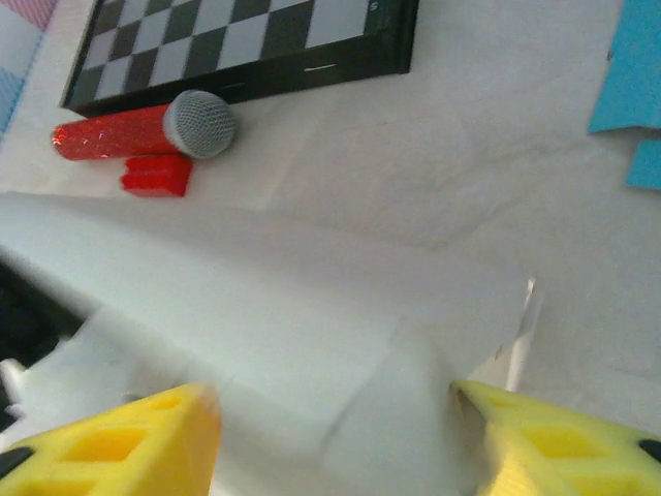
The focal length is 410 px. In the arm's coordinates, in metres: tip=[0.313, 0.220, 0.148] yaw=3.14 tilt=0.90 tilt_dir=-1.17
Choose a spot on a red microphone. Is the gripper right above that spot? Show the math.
Red microphone: pixel (196, 126)
Spot straight below the gripper: (451, 396)
Gap right in the image ≈ -0.155 m
Gap up in the image ≈ 0.190 m
Image right, in the arm's axes = (cos(yaw), sin(yaw)) = (cos(3.14), sin(3.14)) = (-1.000, 0.002)
Image up, in the arm's axes = (-sin(yaw), cos(yaw)) = (-0.002, -1.000)
Move = gap right × image right + gap up × image up = -0.155 × (-1.000, 0.002) + 0.190 × (-0.002, -1.000) = (0.155, -0.190) m
New position = tip + move = (0.313, 0.220) + (0.155, -0.190) = (0.468, 0.030) m
Distance to move = √(0.155² + (-0.190)²) = 0.245 m
Lined up (within 0.02 m)? 0.245 ≥ 0.02, so no
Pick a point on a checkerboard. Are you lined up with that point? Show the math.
Checkerboard: pixel (143, 45)
Spot straight below the gripper: (451, 396)
Gap right in the image ≈ -0.230 m
Gap up in the image ≈ 0.301 m
Image right, in the arm's axes = (cos(yaw), sin(yaw)) = (cos(3.14), sin(3.14)) = (-1.000, 0.002)
Image up, in the arm's axes = (-sin(yaw), cos(yaw)) = (-0.002, -1.000)
Move = gap right × image right + gap up × image up = -0.230 × (-1.000, 0.002) + 0.301 × (-0.002, -1.000) = (0.229, -0.301) m
New position = tip + move = (0.313, 0.220) + (0.229, -0.301) = (0.542, -0.081) m
Distance to move = √(0.229² + (-0.301)²) = 0.378 m
Lined up (within 0.02 m)? 0.378 ≥ 0.02, so no
